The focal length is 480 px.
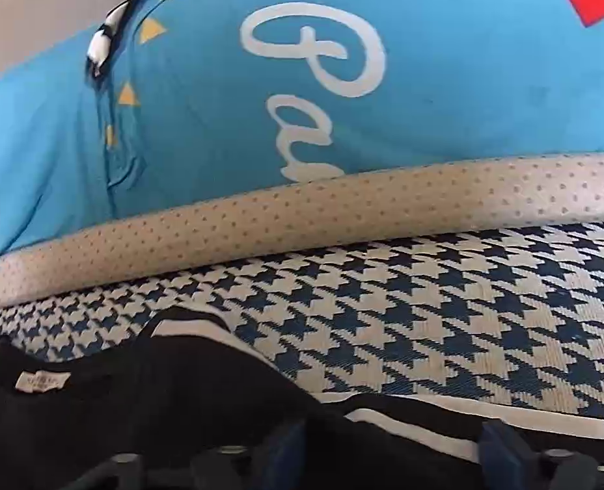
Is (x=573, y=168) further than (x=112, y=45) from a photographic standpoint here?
No

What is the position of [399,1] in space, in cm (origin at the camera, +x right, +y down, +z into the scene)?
(5.0, -14.3, 25.3)

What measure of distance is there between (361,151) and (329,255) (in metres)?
0.063

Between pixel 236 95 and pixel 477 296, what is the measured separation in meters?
0.184

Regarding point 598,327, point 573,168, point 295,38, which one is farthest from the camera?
point 295,38

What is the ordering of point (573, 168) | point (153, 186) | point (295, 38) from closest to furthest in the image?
point (573, 168) → point (295, 38) → point (153, 186)

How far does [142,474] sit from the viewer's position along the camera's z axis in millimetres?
80

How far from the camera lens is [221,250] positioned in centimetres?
28.8

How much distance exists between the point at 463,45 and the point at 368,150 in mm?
84

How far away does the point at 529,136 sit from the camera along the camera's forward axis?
0.253 meters

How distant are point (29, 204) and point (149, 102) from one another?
0.132 m

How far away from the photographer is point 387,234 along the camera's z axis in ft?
0.872

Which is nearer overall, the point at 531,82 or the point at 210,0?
the point at 531,82

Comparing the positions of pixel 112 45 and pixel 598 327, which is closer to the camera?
pixel 598 327

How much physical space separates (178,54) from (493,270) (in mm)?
230

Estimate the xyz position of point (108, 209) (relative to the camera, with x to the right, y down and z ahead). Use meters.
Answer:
(-0.138, -0.028, 0.327)

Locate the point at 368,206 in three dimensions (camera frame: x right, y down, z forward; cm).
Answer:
(3.6, -2.1, 26.4)

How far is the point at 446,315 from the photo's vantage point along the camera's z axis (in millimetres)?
208

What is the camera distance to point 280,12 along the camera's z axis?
271 mm

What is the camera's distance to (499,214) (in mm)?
248

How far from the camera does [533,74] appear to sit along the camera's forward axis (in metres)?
0.244

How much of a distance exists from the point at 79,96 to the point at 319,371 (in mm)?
258

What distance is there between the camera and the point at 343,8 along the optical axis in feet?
0.860
